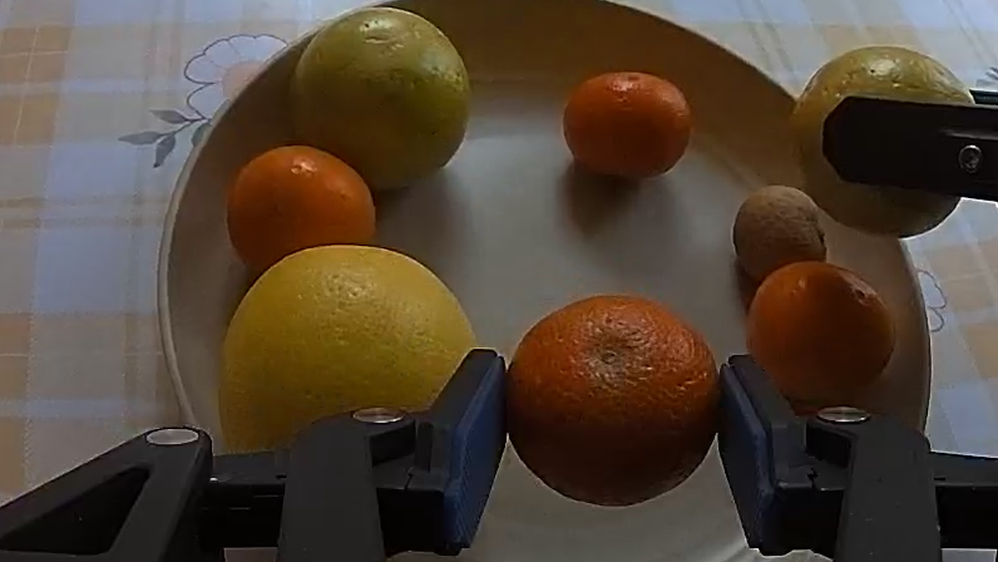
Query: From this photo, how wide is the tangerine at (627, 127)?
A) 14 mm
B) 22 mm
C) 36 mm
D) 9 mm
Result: C)
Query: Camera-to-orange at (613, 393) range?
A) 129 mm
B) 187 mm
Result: A)
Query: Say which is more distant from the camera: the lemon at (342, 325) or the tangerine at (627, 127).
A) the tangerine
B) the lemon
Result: A)
